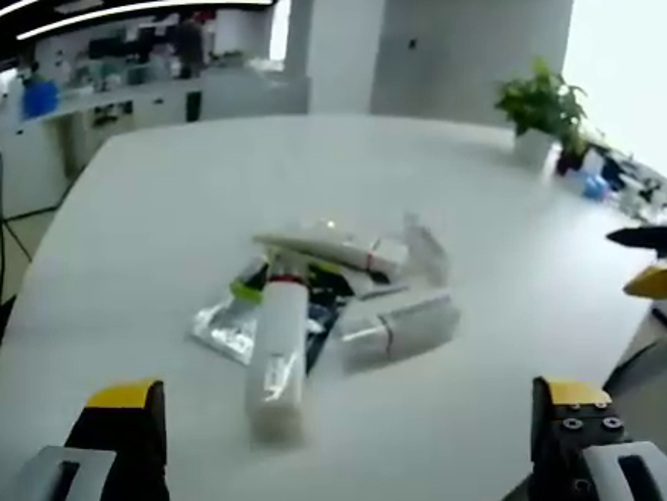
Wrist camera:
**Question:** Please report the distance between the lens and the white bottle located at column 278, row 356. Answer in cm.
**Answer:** 21.5

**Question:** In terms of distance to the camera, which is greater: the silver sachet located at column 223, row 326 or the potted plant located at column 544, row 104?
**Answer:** potted plant

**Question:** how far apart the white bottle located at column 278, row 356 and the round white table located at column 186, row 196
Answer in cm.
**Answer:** 38.5

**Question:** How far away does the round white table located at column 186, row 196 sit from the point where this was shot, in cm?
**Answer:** 49.7

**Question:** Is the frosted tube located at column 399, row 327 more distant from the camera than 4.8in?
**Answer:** Yes

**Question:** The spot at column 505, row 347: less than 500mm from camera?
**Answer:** Yes

